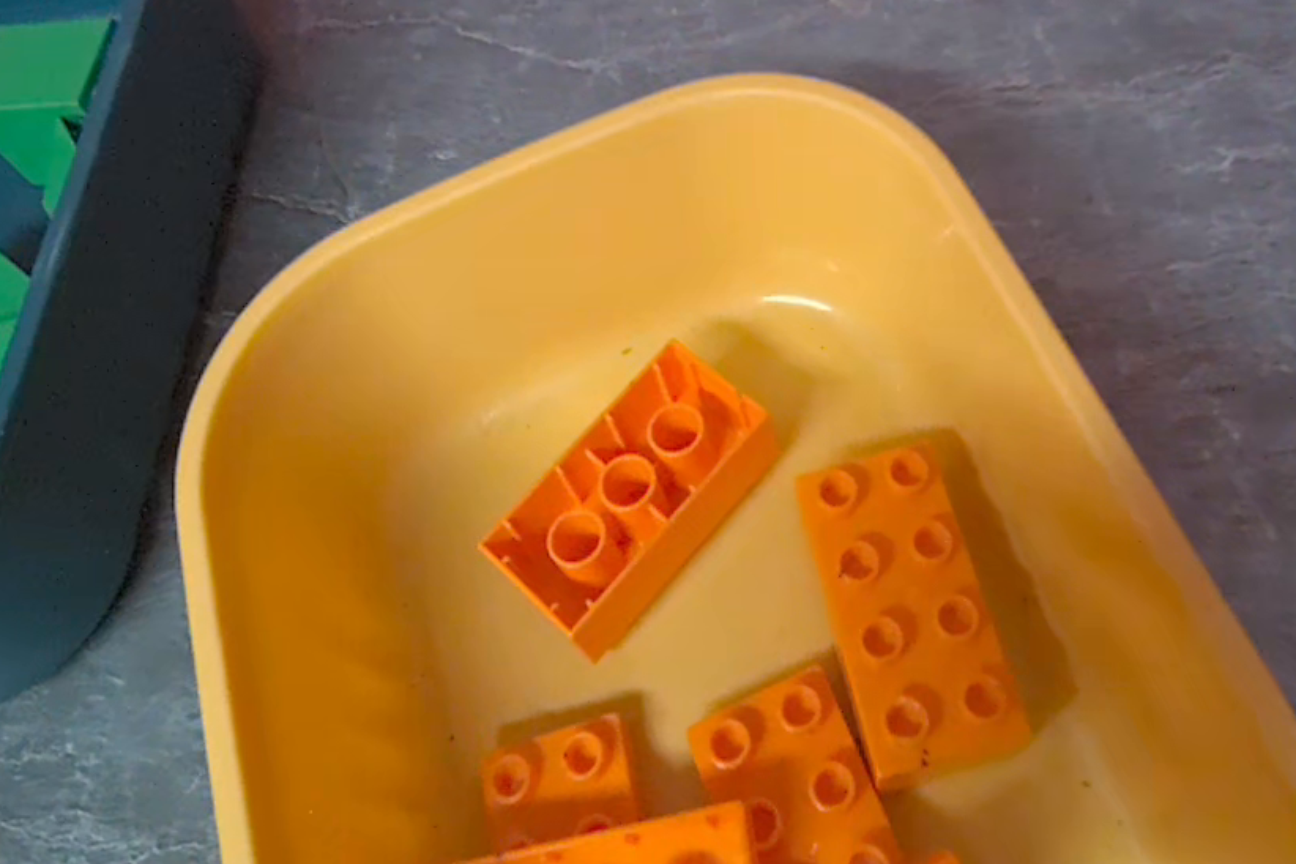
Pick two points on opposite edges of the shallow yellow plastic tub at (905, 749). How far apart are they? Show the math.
Physical size ≈ 17.0 cm
Edge pixels: (222, 842), (1282, 699)
Size in the image = sqrt((1282 - 222)^2 + (842 - 699)^2) = 1070 px
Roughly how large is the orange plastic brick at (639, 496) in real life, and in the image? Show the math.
Physical size ≈ 6.4 cm
Edge pixels: (538, 603), (739, 391)
Size in the image = sqrt((739 - 538)^2 + (603 - 391)^2) = 292 px
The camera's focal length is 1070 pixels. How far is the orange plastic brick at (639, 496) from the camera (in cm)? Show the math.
Depth = focal length * physical size / size in the image = 1070 * 6.4 / 292 = 23.5 cm
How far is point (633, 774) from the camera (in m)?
0.225
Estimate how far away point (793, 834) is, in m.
0.213
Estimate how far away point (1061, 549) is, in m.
0.215
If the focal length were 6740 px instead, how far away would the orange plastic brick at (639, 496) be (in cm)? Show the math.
Depth = focal length * physical size / size in the image = 6740 * 6.4 / 292 = 147.7 cm
